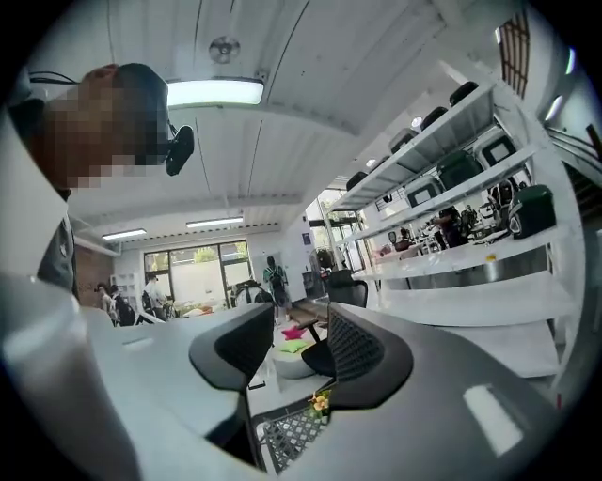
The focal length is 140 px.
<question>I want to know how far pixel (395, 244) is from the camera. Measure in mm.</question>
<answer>Looks like 2675 mm.</answer>
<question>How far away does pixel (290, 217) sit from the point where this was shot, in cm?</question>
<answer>406 cm or so.</answer>
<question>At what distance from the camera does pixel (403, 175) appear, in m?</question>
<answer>1.17 m.</answer>
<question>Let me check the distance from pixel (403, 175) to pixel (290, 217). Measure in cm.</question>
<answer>Roughly 319 cm in a straight line.</answer>
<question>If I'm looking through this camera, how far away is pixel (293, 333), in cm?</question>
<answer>Around 185 cm.</answer>
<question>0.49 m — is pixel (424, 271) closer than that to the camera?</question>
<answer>no</answer>
